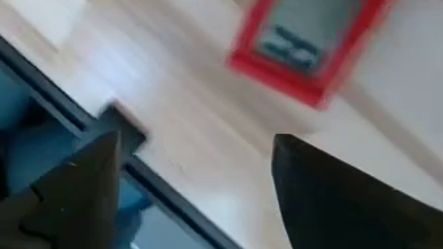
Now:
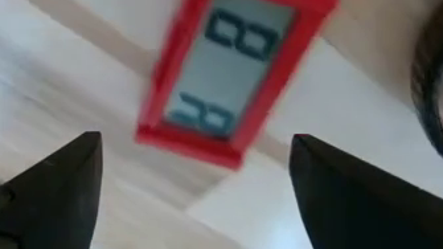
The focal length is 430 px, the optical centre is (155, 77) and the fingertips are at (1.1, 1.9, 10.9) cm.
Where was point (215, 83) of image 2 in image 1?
[307, 16]
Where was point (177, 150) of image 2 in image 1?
[265, 81]
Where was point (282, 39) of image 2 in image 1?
out of view
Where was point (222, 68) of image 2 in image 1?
[315, 1]
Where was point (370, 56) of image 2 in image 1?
out of view
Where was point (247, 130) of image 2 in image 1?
[331, 69]
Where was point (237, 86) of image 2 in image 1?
[326, 21]
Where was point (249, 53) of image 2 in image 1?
out of view
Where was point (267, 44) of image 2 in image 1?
out of view
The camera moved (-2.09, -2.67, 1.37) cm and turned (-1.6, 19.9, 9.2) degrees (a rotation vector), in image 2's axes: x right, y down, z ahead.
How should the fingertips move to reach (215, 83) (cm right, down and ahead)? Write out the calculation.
In image 1: (307, 16)
Lens distortion: small
Without the rotation = (307, 16) rotated by (1.6, -19.9, -9.2) degrees = (141, -3)
Disparity in y = -3 - 83 = -86 px
Pixels from centre = -3 - 77 = -80 px
Depth = (focal length × move down - pixels from centre × move ahead) / disparity = (430 × (-2.67) - (-80) × 1.37) / (-86) = (-1148.1 - (-109.6)) / (-86) = -1038.5 / (-86) = 12.1 cm
Right of the camera = (x - centre x) × depth / focal length = (215 - 155) × 12.1 / 430 = 1.7 cm
Down from the camera = (y - centre y) × depth / focal length = (83 - 77) × 12.1 / 430 = 0.2 cm
Offset = (right, down, depth) - fingertips = (1.7, 0.2, 12.1) - (1.1, 1.9, 10.9) = (0.6, -1.7, 1.2) cm
Between the fingers? no
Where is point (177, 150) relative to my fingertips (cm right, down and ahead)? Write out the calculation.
In image 1: (265, 81)
Lens distortion: small
Without the rotation = (265, 81) rotated by (1.6, -19.9, -9.2) degrees = (112, 64)
Disparity in y = 64 - 150 = -86 px
Pixels from centre = 64 - 77 = -13 px
Depth = (focal length × move down - pixels from centre × move ahead) / disparity = (430 × (-2.67) - (-13) × 1.37) / (-86) = (-1148.1 - (-17.81)) / (-86) = -1130.29 / (-86) = 13.1 cm
Right of the camera = (x - centre x) × depth / focal length = (177 - 155) × 13.1 / 430 = 0.7 cm
Down from the camera = (y - centre y) × depth / focal length = (150 - 77) × 13.1 / 430 = 2.2 cm
Offset = (right, down, depth) - fingertips = (0.7, 2.2, 13.1) - (1.1, 1.9, 10.9) = (-0.4, 0.3, 2.2) cm
Between the fingers? no
